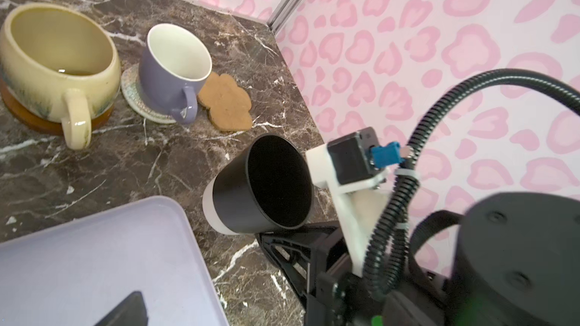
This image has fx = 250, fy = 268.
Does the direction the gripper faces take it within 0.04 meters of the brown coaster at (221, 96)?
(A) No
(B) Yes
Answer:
A
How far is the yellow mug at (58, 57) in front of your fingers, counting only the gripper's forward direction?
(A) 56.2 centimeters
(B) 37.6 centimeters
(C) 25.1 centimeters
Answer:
C
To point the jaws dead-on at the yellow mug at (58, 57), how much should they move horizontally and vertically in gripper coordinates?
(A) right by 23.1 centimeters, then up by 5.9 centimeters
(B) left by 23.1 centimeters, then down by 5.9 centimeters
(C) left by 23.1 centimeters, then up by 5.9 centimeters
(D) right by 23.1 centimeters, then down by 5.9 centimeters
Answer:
C
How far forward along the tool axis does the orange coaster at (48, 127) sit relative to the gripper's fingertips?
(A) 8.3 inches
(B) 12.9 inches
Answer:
A
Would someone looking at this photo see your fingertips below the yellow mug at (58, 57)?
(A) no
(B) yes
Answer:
B
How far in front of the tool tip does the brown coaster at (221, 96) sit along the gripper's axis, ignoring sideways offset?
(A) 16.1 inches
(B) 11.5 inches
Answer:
A
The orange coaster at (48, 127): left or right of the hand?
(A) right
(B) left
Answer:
B
